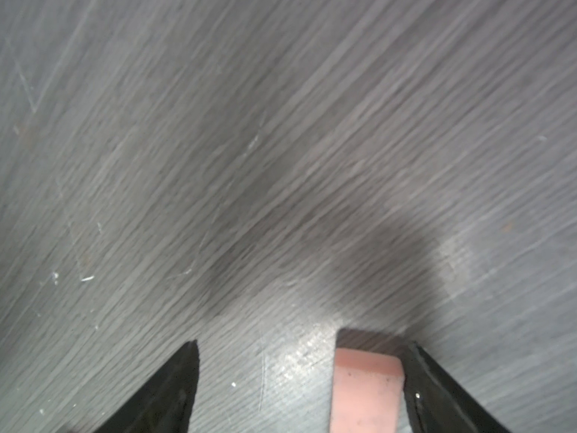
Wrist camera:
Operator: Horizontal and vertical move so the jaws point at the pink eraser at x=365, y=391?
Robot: 0.020 m right; 0.006 m down
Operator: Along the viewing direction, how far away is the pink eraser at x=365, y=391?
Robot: 0.090 m
